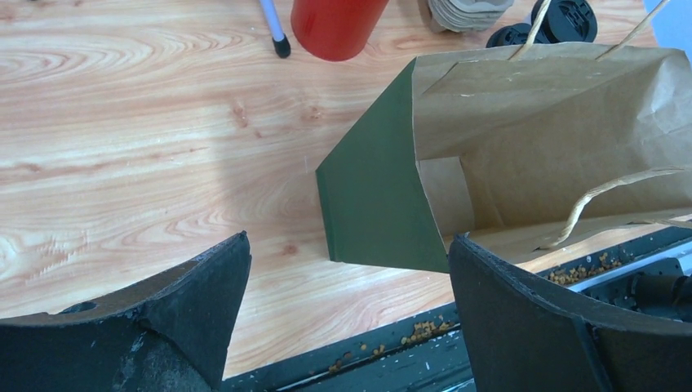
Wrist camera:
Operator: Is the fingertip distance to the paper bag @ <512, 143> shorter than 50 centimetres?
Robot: yes
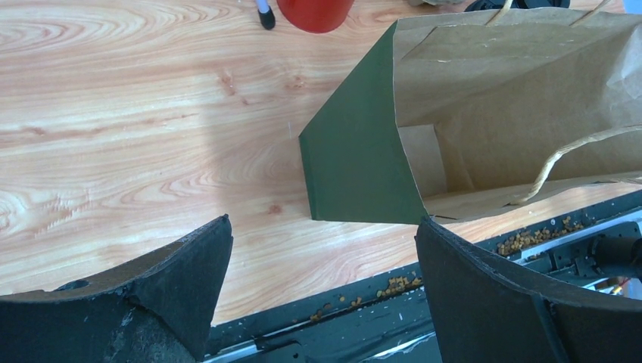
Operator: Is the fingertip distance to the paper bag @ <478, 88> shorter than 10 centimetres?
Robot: no
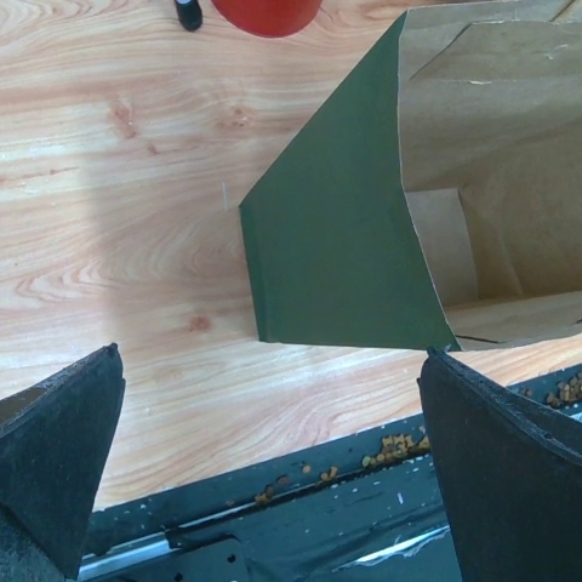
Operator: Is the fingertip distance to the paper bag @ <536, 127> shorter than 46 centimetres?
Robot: yes
